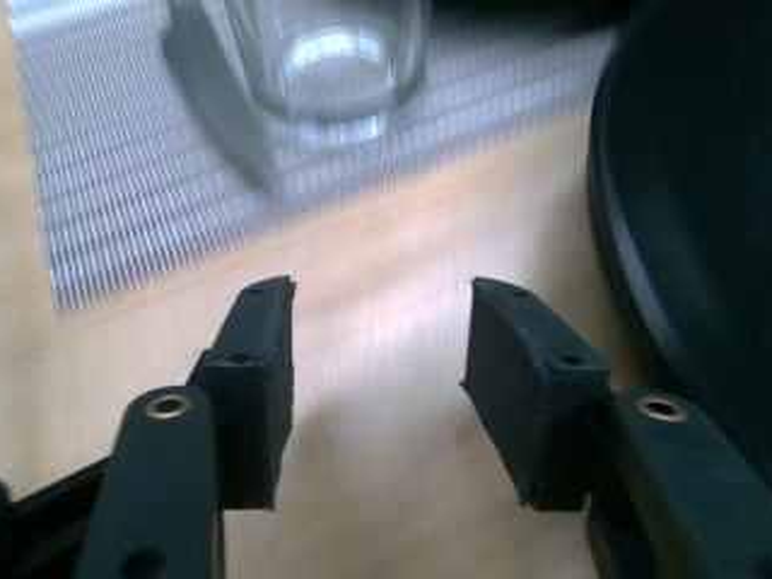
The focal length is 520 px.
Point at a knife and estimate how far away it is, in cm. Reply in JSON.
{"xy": [211, 90], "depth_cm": 18.2}
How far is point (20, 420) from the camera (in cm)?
12.2
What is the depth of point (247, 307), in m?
0.086
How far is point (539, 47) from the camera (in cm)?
17.9
